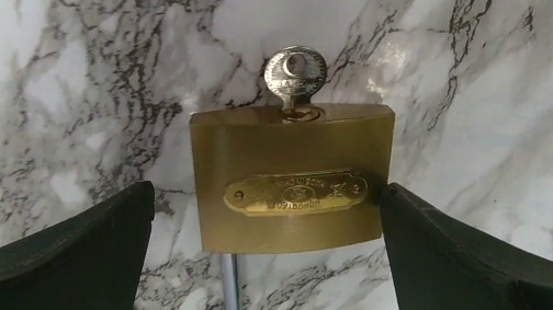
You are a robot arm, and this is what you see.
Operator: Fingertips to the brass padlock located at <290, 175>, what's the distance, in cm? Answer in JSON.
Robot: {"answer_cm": 1.5}
